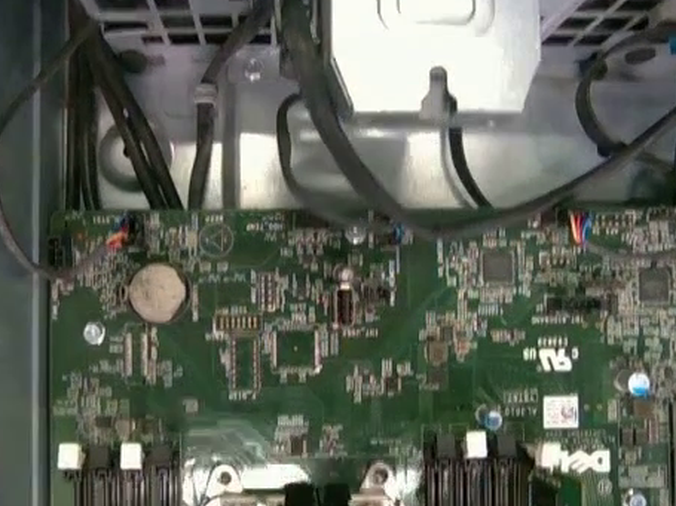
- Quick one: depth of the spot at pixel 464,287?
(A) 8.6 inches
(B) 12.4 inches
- A
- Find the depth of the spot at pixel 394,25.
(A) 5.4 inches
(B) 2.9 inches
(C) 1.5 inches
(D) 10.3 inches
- A
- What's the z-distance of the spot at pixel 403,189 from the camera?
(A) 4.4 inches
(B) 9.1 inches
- B
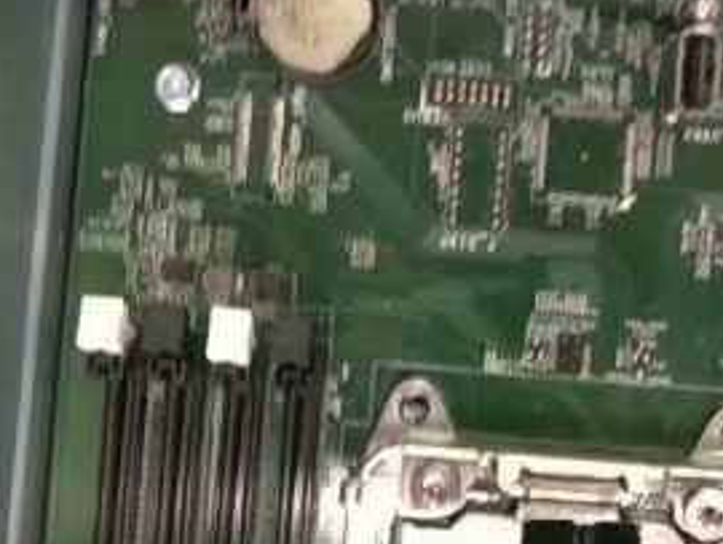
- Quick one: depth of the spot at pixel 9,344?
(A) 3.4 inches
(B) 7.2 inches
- B
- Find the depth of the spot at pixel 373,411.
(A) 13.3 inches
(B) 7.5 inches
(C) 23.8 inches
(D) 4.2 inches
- B
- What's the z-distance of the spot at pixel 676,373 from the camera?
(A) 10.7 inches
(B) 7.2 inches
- B
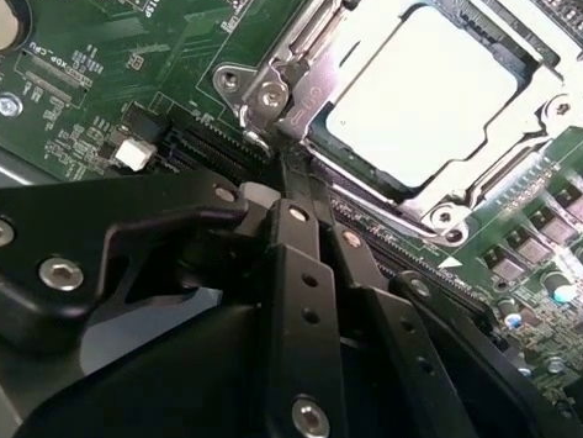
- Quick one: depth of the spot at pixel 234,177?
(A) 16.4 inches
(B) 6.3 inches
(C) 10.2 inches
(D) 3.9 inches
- B
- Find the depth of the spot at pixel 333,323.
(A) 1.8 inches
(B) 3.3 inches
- B
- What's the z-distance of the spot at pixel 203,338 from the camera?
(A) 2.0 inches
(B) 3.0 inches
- B
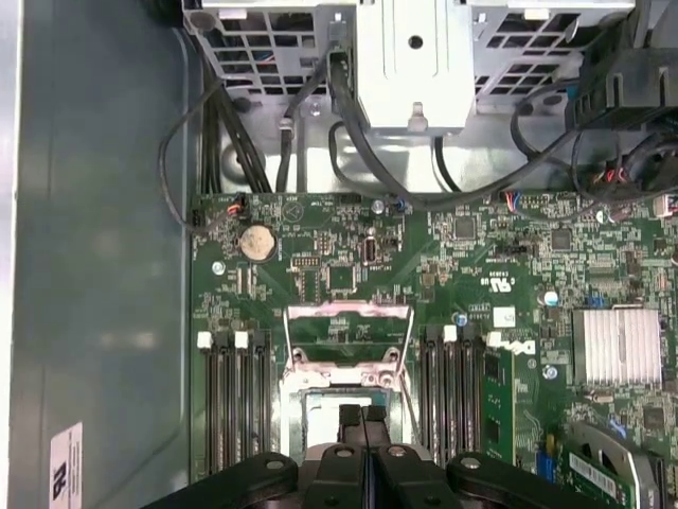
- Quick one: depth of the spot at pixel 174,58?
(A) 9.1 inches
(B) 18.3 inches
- A
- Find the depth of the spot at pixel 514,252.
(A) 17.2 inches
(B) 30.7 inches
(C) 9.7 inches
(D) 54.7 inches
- C
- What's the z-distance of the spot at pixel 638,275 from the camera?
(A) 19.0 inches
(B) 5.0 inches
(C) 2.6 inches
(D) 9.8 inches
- D
